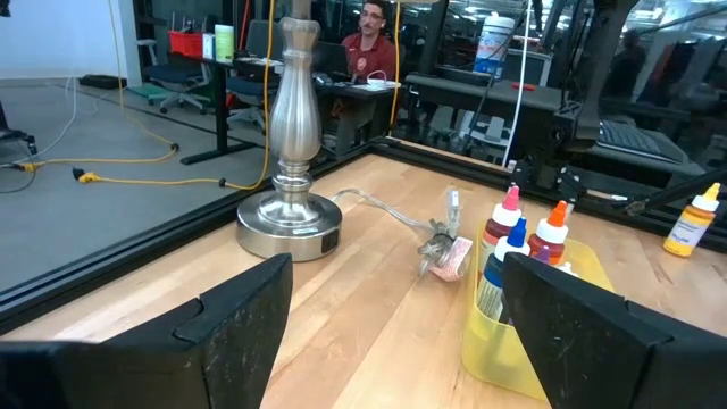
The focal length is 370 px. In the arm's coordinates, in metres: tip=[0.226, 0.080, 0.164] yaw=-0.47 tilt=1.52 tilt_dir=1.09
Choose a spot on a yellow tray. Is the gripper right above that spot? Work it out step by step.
Yellow tray: pixel (495, 361)
Spot straight below the gripper: below the picture
Error right in the picture ≈ 0.110 m
Error up in the picture ≈ 0.114 m
Picture right, in the arm's axes = (cos(yaw), sin(yaw)) = (cos(-0.47), sin(-0.47)) = (0.892, -0.453)
Picture up, in the arm's axes = (-sin(yaw), cos(yaw)) = (0.453, 0.892)
Move = error right · picture right + error up · picture up = 0.110 · (0.892, -0.453) + 0.114 · (0.453, 0.892) = (0.150, 0.052) m
New position = tip + move = (0.226, 0.080) + (0.150, 0.052) = (0.376, 0.132) m
Length of the move = √(0.150² + 0.052²) = 0.159 m
Lined up (within 0.02 m)? 0.159 ≥ 0.02, so no
